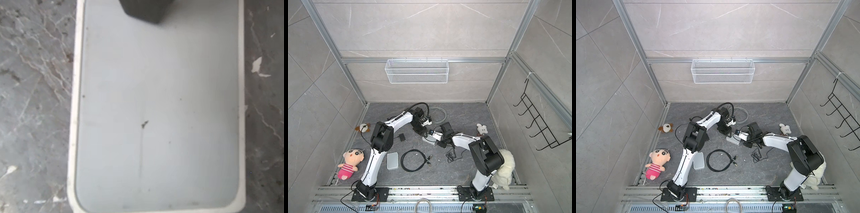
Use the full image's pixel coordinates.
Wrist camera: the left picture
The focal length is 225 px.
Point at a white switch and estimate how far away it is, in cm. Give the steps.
Position in the image: (158, 116)
Edge pixels: (72, 81), (244, 81)
Size in pixels = 244 - 72 = 172 px
Physical size ≈ 6.9 cm
Distance = focal length * physical size / size in pixels = 225 * 6.9 / 172 = 9.0 cm
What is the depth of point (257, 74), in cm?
12.5
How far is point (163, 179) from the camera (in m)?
0.09
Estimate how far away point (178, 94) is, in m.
0.09
